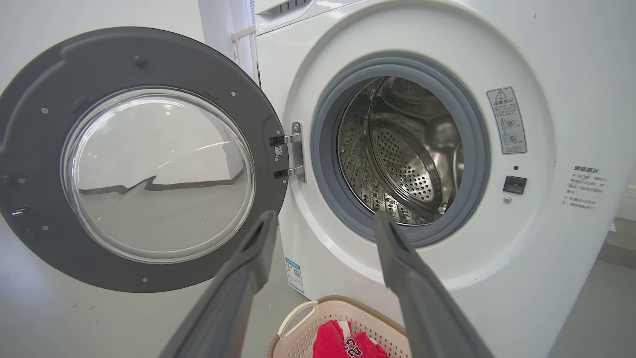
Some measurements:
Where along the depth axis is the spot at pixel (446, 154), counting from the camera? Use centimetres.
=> 69.4 centimetres
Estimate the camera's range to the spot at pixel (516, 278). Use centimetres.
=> 32.6 centimetres
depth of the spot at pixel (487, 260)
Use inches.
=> 14.1 inches
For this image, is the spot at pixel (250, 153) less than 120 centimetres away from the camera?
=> yes
